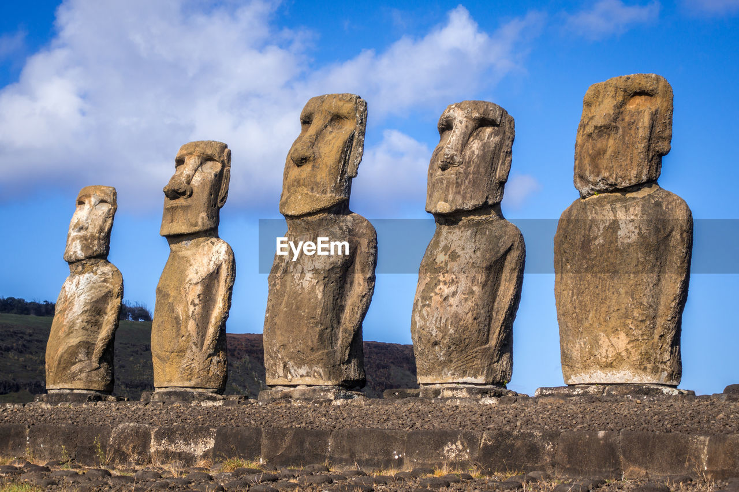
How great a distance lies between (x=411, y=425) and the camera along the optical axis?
348 inches

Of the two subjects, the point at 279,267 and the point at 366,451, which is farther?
the point at 279,267

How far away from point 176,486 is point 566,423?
10.9 ft

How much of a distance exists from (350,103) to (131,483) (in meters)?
5.24

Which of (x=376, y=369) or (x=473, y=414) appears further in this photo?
(x=376, y=369)

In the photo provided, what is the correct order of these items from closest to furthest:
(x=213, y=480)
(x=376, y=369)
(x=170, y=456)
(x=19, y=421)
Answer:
(x=213, y=480) → (x=170, y=456) → (x=19, y=421) → (x=376, y=369)

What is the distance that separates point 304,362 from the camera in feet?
36.3

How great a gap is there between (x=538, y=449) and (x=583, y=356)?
2.01 meters

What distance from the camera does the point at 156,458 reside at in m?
10.1

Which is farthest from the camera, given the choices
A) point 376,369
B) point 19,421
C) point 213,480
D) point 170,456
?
point 376,369

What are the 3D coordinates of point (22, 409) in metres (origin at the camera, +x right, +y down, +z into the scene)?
(-4.63, 2.18, 12.92)

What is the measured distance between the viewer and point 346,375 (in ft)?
36.1

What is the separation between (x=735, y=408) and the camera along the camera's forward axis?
25.5 feet

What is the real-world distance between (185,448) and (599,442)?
14.5ft

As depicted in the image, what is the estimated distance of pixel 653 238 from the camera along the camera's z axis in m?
9.47

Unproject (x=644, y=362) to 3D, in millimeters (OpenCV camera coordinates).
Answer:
(2645, 1119, 9328)

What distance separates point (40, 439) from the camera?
11.3m

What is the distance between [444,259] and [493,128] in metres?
1.55

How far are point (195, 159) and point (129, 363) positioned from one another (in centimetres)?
1383

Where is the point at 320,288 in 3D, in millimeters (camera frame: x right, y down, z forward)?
(-562, 489, 11172)

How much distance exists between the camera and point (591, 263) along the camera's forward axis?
386 inches

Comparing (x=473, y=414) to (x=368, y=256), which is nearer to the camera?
(x=473, y=414)

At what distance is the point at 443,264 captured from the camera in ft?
34.4
